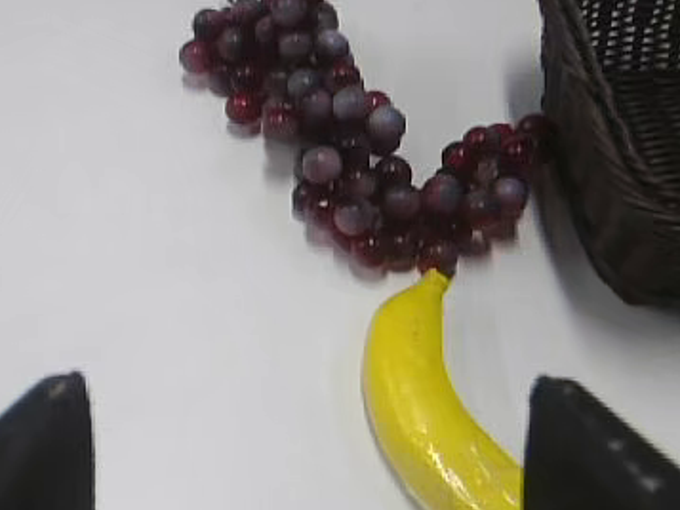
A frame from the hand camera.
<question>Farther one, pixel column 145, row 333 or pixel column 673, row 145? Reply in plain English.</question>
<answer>The farther one is pixel column 673, row 145.</answer>
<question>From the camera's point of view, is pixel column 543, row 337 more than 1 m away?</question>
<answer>no</answer>
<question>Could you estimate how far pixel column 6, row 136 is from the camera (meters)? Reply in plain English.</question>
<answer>0.465 m from the camera.</answer>
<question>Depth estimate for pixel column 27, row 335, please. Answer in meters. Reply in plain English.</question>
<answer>Somewhere near 0.405 m.</answer>
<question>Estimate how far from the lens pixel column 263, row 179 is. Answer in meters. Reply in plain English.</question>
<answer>Its depth is about 0.469 m.</answer>
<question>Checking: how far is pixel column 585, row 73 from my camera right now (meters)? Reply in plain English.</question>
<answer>It's about 0.406 m away.</answer>
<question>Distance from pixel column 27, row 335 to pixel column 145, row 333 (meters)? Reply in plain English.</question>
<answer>Roughly 0.051 m.</answer>
